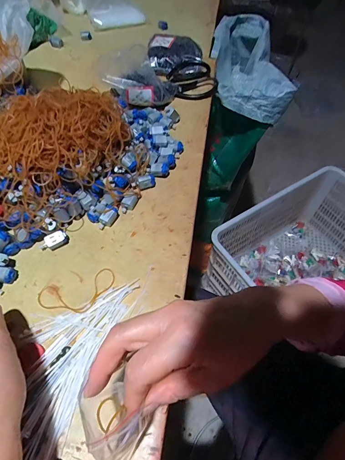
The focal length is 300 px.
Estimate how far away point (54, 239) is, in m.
0.393
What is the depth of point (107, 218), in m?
0.418
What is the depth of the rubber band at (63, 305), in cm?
36.3
